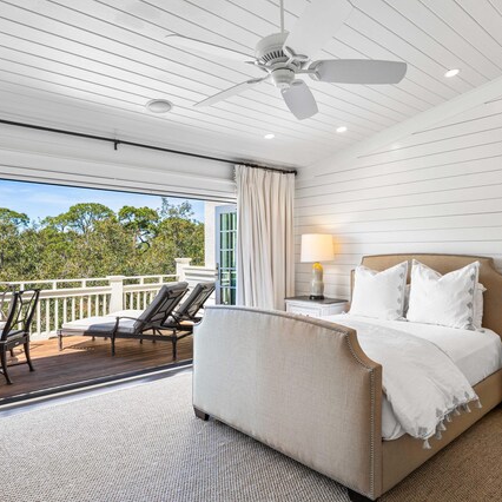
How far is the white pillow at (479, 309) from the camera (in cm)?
348.0
